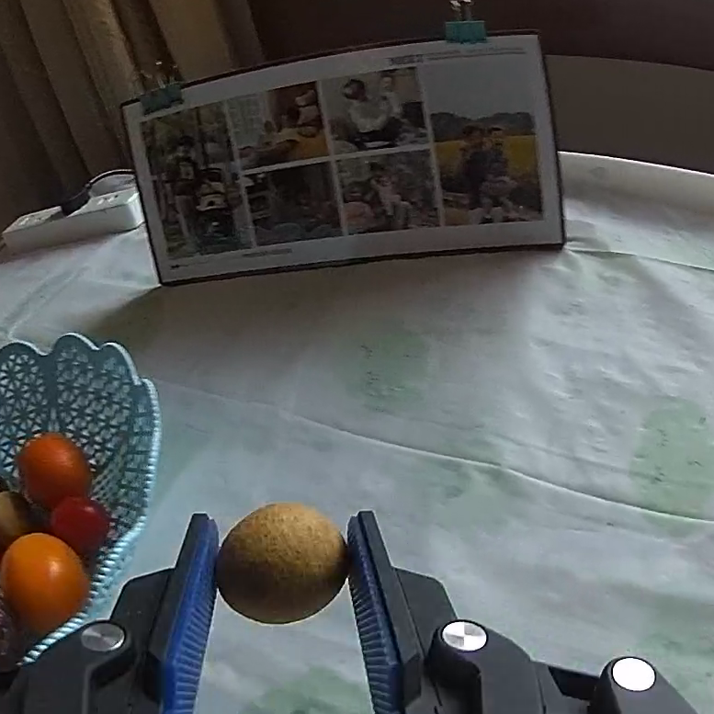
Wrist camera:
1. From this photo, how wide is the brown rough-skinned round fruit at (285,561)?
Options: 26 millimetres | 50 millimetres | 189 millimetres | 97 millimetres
26 millimetres
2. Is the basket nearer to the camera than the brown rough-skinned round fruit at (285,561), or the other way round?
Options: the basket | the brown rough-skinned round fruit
the brown rough-skinned round fruit
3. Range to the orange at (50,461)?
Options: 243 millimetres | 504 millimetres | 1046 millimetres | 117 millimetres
243 millimetres
